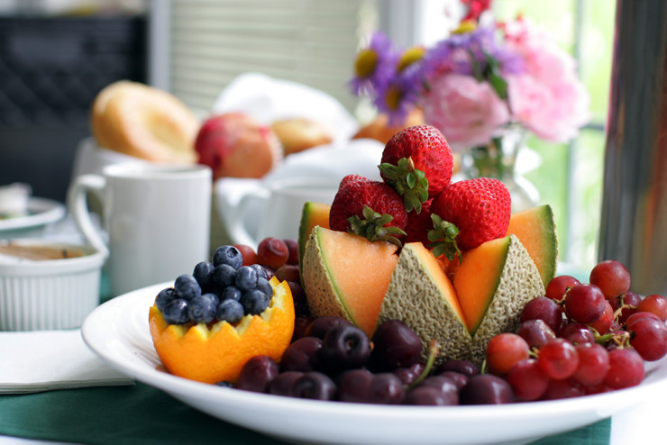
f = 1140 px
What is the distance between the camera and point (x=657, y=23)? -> About 81.2 centimetres.
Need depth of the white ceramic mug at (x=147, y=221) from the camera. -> About 90.2 centimetres.
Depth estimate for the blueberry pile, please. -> About 63.3 centimetres.
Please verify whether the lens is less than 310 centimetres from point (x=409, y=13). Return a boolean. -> True
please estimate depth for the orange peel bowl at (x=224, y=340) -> About 59.8 centimetres.
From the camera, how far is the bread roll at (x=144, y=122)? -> About 130.8 centimetres.
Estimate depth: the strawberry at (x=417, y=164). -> About 64.5 centimetres.
